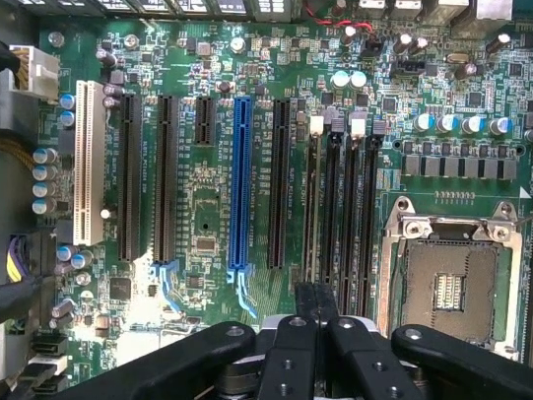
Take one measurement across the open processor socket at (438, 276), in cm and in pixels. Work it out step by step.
Real span ~ 7.7 cm
Edges: (379, 274), (519, 281)
Apparent span = sqrt((519 - 379)**2 + (281 - 274)**2) = 140 px
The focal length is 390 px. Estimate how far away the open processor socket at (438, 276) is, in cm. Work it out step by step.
Distance = focal length * real span / apparent span = 390 * 7.7 / 140 = 21.4 cm
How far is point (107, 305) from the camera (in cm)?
21.7
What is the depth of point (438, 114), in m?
0.208
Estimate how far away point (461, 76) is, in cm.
20.2
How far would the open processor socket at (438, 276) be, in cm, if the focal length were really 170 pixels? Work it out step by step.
Distance = focal length * real span / apparent span = 170 * 7.7 / 140 = 9.3 cm
